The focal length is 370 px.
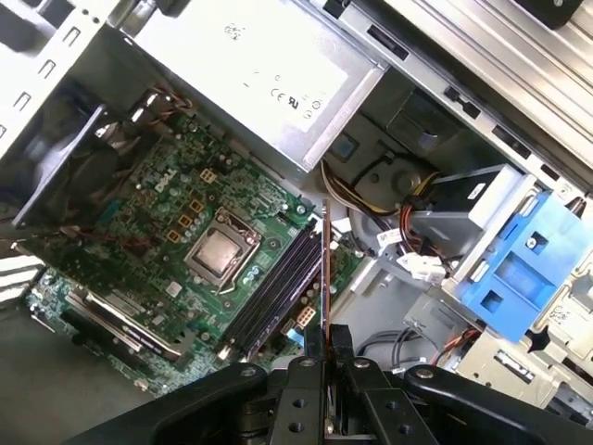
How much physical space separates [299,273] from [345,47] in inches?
8.12

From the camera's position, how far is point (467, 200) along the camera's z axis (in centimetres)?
23.7

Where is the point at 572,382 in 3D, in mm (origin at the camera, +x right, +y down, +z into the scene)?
(169, 96, 222)

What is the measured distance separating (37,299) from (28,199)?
7.35 inches

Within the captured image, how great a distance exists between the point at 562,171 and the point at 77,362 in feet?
1.363

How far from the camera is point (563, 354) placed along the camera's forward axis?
0.716 ft

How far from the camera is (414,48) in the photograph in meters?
0.205

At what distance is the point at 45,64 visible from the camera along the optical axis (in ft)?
0.642

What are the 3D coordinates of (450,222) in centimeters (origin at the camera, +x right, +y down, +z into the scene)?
(10.7, -0.2, 25.5)

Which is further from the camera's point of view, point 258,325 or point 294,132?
point 258,325

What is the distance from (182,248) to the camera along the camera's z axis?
35.8 cm

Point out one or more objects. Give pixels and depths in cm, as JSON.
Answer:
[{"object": "processor", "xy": [218, 253], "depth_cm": 35.5}, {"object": "motherboard", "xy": [167, 185], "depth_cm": 35.6}]

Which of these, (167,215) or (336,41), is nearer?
(336,41)

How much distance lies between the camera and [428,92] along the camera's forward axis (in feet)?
0.689

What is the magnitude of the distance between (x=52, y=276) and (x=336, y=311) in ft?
0.937

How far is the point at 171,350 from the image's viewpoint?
0.292 metres

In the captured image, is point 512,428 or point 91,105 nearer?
point 512,428

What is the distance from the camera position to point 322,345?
0.468 feet
